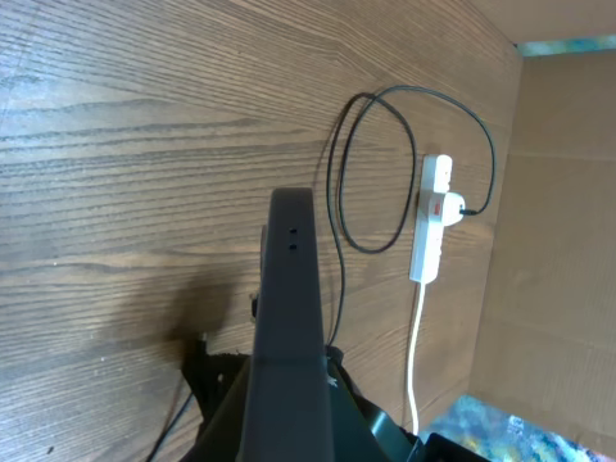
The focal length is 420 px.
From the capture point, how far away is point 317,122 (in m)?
0.462

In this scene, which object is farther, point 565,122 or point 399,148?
point 565,122

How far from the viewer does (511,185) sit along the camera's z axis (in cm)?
95.1

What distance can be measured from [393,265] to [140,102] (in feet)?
1.479

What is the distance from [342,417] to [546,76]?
3.419 ft

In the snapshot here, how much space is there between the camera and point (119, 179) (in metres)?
0.309

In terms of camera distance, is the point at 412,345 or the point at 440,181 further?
the point at 412,345

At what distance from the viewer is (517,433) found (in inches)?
40.26

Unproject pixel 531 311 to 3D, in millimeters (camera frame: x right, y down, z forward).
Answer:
(494, 177, 928)

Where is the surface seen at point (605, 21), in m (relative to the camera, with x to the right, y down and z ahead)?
(0.504, -0.356, 0.714)

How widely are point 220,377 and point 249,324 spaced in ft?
0.304

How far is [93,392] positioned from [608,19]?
92.1cm

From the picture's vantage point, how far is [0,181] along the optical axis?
25.3 cm

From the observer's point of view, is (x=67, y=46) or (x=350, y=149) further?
(x=350, y=149)

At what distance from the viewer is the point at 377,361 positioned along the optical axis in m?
0.663

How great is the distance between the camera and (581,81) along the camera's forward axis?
2.827 feet

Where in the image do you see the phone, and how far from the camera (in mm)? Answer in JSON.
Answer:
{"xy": [290, 320], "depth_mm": 87}

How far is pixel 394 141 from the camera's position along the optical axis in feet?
1.933

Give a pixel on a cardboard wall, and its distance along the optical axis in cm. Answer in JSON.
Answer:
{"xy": [605, 193], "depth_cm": 84.0}
